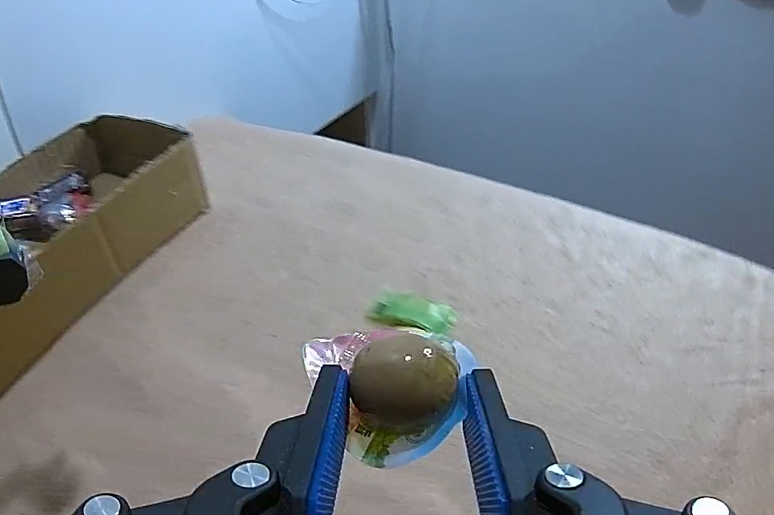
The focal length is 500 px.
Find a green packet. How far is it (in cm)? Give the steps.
Pixel: (395, 309)
Edge pixels: (374, 304), (456, 321)
Apparent size = sqrt((456 - 374)^2 + (321 - 304)^2) = 84 px
Real size ≈ 4.9 cm
Depth = focal length * real size / apparent size = 500 * 4.9 / 84 = 29.2 cm
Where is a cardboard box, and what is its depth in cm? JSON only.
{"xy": [78, 273], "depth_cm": 26.9}
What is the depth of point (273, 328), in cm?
27.7
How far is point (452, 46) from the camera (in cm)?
75.6
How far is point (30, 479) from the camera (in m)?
0.189
